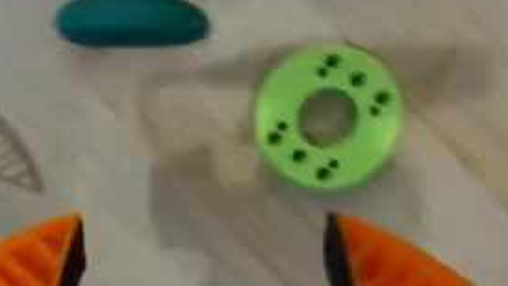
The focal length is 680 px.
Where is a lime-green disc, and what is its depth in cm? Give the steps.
Position in the image: (340, 67)
Opposite edges: (254, 117), (401, 117)
Size in the image = 401 − 254 = 147 px
True size ≈ 8.9 cm
Distance = focal length × true size ÷ size in the image = 680 × 8.9 ÷ 147 = 41.2 cm
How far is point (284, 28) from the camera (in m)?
0.425
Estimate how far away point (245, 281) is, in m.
0.457
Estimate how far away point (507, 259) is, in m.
0.444
